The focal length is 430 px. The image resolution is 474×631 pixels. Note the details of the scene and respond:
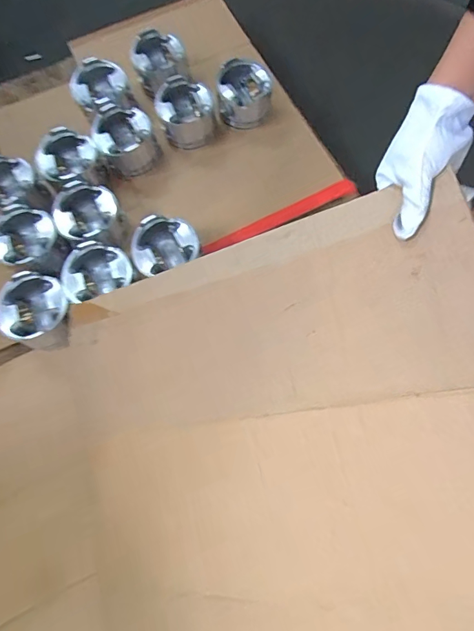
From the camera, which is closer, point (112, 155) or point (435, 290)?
point (435, 290)

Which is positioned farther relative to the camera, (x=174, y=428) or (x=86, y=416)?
(x=86, y=416)

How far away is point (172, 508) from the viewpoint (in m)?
0.571

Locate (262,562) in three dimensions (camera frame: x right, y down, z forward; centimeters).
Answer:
(2.8, 25.9, 50.8)

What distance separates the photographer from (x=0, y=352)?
30.63 inches

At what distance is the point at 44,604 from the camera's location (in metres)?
0.688

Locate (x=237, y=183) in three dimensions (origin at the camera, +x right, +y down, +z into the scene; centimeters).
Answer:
(0.3, -27.7, 84.8)

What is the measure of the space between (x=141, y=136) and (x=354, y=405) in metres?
0.656

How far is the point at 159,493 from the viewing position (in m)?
0.585

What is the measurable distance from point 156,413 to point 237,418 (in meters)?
0.124

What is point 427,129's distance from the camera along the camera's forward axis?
374 mm

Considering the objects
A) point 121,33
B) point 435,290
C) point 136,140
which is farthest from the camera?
point 121,33

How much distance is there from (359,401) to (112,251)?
49.3cm

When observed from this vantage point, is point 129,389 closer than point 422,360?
No

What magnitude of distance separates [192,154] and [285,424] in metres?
0.602

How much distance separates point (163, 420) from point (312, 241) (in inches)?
11.71

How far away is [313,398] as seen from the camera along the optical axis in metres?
0.462

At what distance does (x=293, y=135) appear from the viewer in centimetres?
88.3

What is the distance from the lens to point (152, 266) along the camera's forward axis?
748mm

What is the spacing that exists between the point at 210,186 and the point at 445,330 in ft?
1.893

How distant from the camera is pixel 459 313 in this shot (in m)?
0.384

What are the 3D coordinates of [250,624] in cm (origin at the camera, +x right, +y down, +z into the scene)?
(1.5, 32.5, 52.0)

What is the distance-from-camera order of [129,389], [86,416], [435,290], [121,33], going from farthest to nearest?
[121,33]
[86,416]
[129,389]
[435,290]
